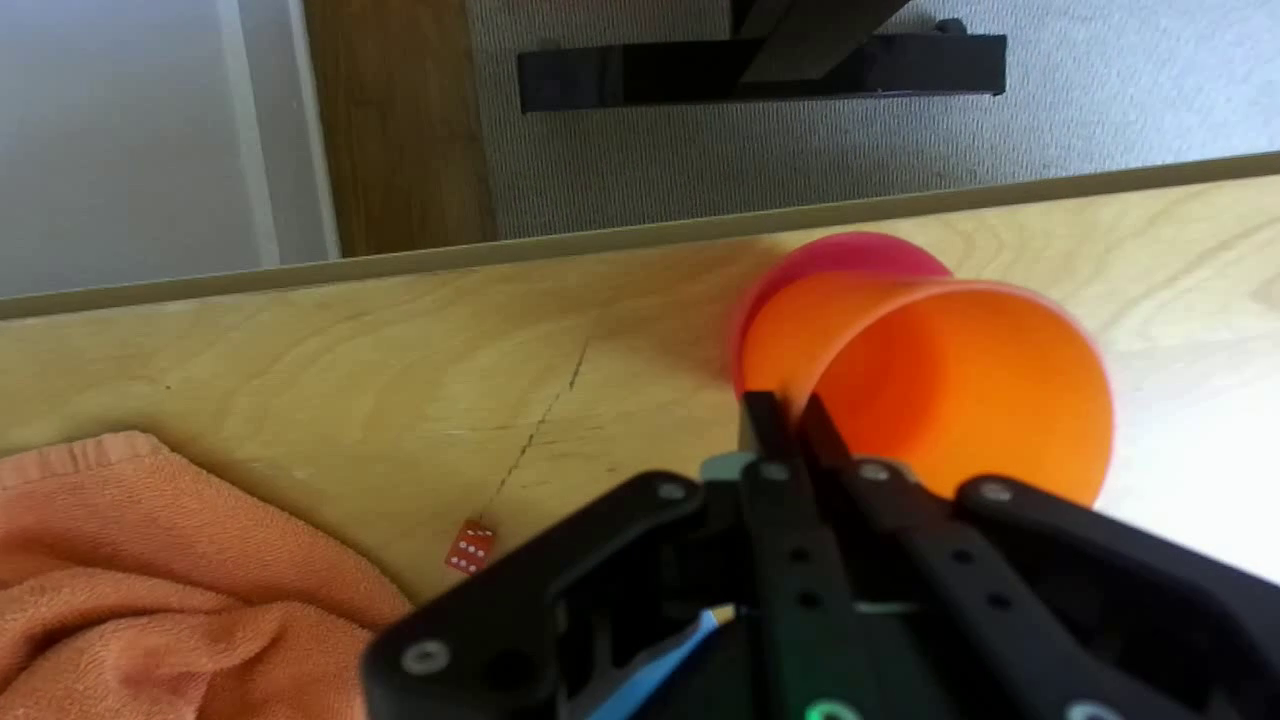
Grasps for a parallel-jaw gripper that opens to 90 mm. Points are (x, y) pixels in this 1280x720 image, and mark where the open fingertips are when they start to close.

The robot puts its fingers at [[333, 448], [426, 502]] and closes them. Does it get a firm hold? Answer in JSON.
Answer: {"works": false, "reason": "misses"}

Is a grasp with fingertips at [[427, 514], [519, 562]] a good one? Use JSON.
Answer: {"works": true}

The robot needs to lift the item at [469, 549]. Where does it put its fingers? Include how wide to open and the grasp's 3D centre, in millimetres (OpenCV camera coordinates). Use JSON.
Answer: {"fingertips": [[410, 500], [531, 578]], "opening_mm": 60, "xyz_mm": [-72, 74, 306]}

